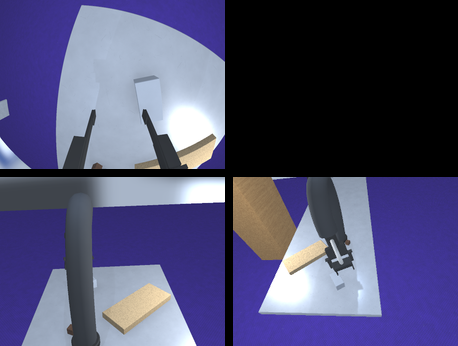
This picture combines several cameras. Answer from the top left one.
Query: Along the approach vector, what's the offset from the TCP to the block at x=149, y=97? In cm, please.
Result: 1.1 centimeters from the fingertips.
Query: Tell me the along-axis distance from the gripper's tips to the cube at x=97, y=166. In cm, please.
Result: Approx. 1.2 centimeters.
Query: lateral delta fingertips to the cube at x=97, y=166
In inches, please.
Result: 2.3 inches to the left.
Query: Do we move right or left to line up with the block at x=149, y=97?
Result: Right, I think.
